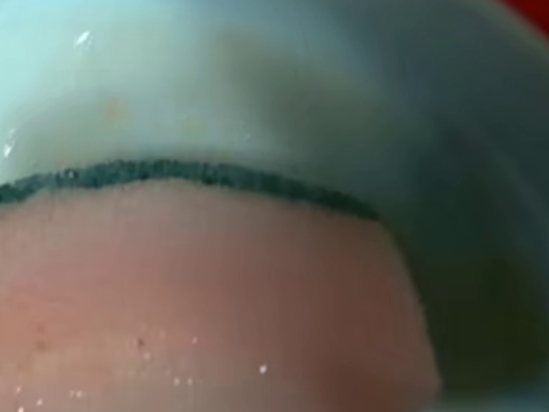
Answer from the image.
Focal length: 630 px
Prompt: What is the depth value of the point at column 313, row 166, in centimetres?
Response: The camera is 9.0 centimetres from the point at column 313, row 166.

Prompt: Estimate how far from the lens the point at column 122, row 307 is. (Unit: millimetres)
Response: Maybe 71 millimetres.

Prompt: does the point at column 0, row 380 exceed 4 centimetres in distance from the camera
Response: Yes.

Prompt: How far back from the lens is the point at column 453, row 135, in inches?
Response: 3.8 inches.

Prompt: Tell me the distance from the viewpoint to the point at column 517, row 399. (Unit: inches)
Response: The depth is 4.4 inches.

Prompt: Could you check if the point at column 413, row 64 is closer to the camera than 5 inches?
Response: Yes.

